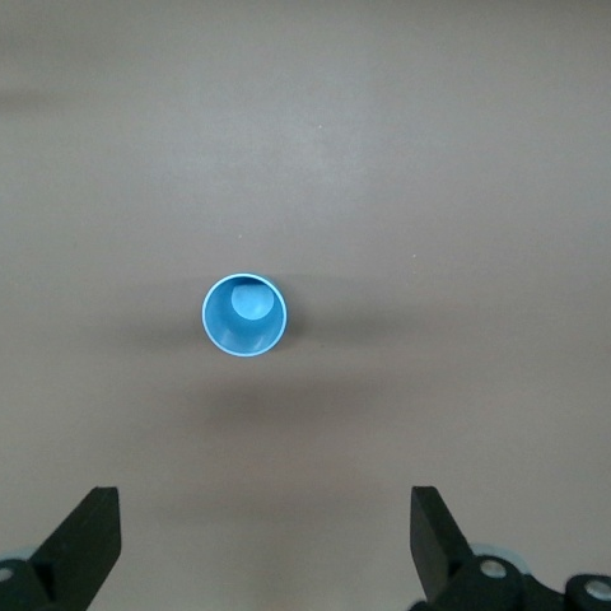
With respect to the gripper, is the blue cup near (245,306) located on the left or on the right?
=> left
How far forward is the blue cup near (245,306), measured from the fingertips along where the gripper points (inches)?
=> approx. 15.9 in
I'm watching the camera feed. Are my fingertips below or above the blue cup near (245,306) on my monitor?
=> below
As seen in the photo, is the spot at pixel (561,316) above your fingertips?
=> yes
